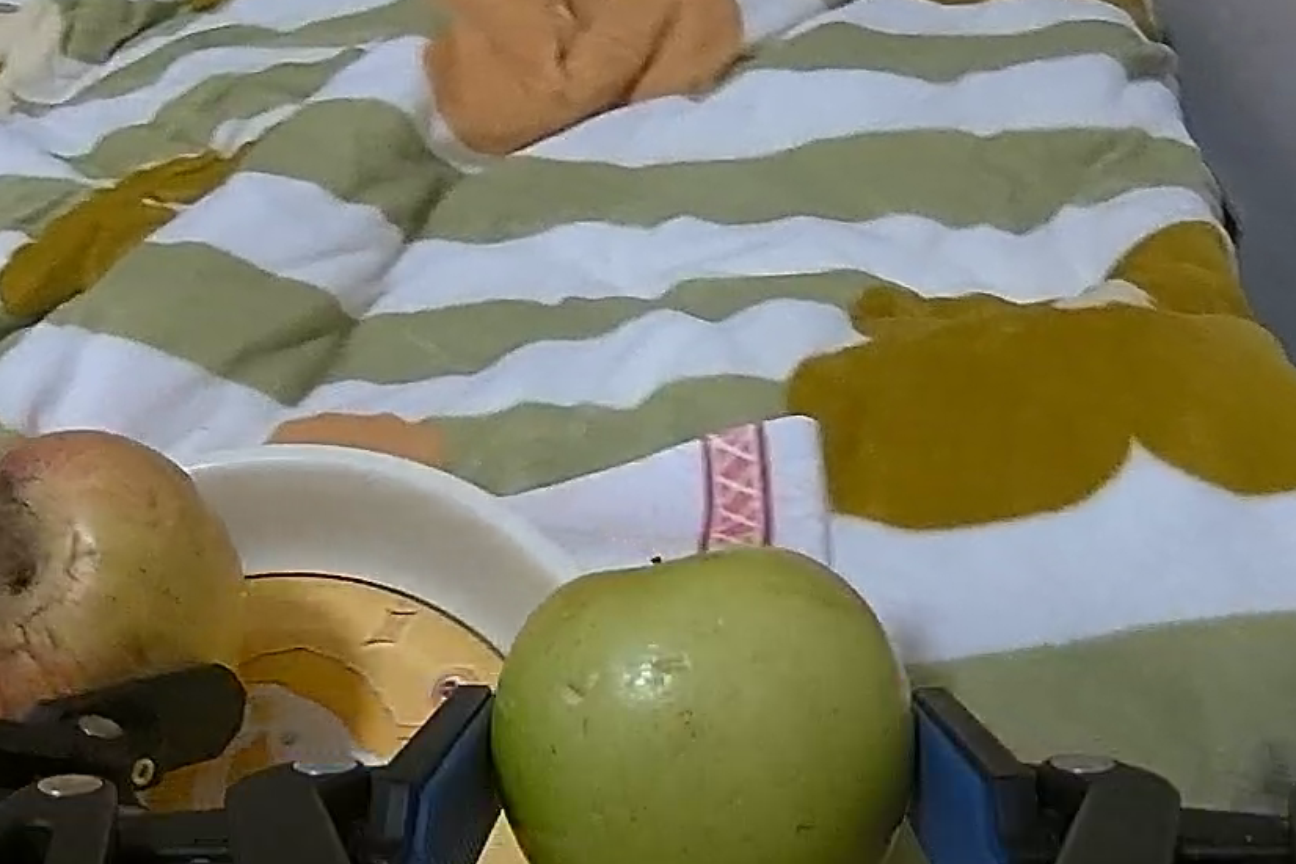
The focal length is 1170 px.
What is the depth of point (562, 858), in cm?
12.2
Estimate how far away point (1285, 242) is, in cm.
84.7
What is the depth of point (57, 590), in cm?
19.1
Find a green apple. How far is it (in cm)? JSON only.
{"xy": [698, 725], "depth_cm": 11.7}
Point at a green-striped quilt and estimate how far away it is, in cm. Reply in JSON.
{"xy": [534, 173], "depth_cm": 72.0}
